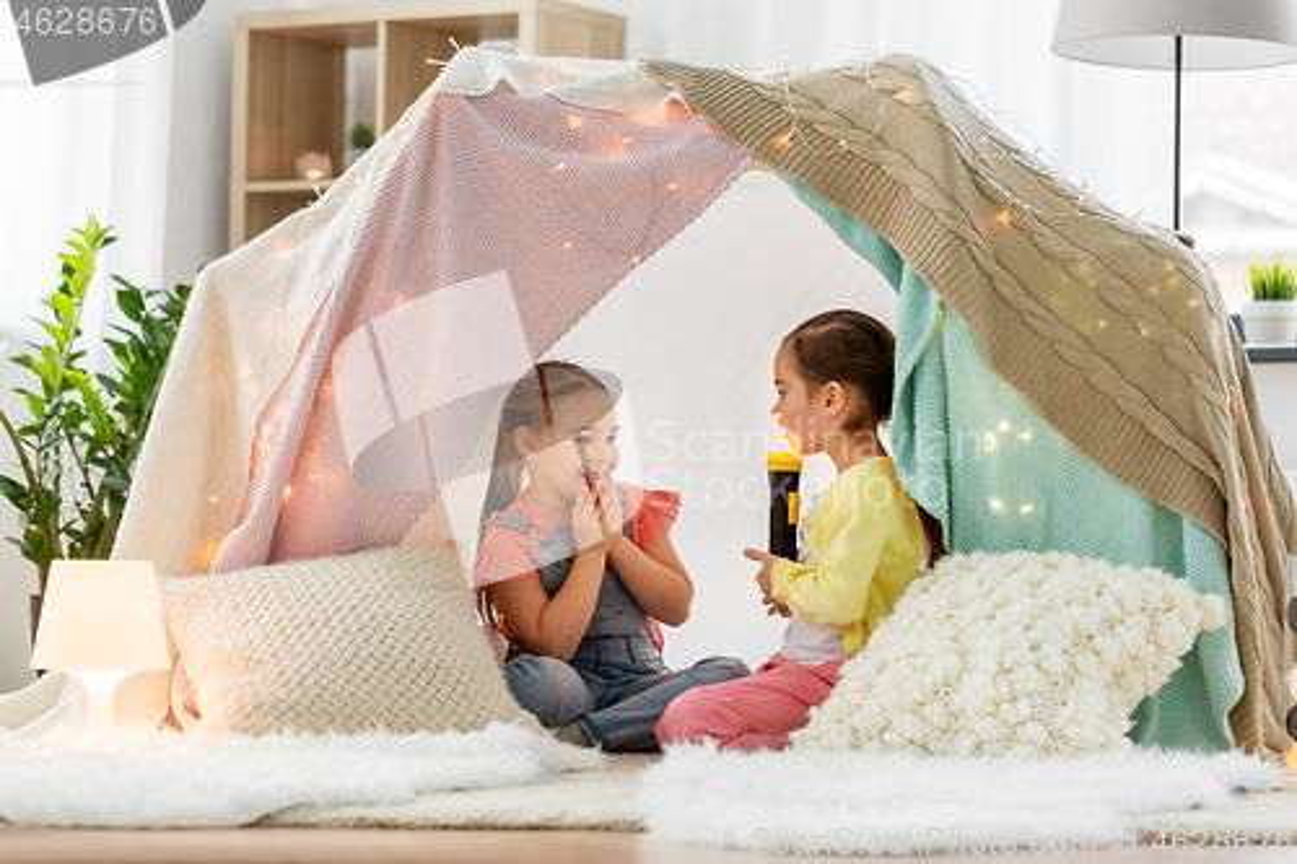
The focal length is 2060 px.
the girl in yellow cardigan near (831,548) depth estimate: 3.0 metres
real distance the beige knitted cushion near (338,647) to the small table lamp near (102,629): 0.3 metres
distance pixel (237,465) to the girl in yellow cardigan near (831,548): 0.9 metres
